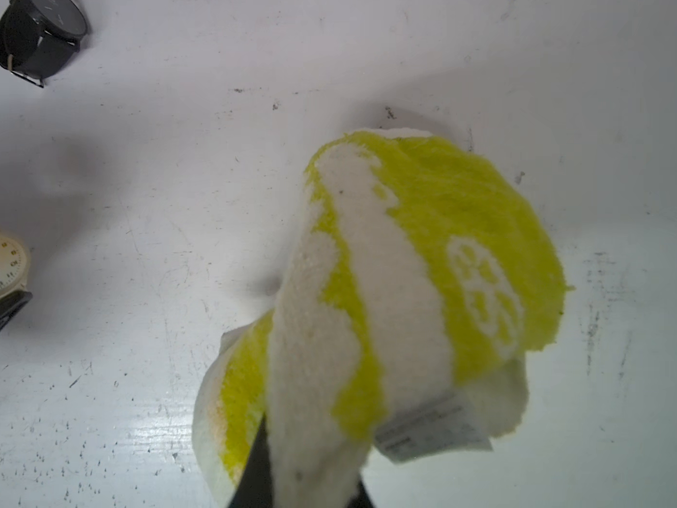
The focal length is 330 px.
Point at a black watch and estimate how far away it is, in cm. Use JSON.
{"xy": [40, 31], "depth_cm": 21.6}
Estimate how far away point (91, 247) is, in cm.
23.5
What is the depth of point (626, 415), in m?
0.185
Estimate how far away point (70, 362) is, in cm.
23.2
